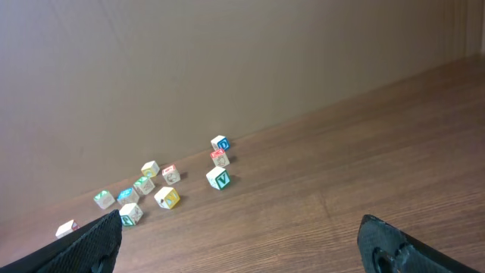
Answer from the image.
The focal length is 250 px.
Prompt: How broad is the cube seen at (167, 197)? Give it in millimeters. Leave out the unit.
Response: 41

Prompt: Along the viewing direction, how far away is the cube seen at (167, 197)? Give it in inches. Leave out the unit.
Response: 18.2

